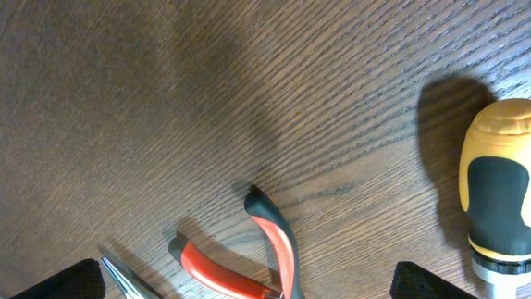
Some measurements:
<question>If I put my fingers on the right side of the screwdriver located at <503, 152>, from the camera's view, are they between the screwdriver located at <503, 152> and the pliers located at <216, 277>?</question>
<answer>No.</answer>
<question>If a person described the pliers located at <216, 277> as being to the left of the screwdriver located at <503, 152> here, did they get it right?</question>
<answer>Yes.</answer>
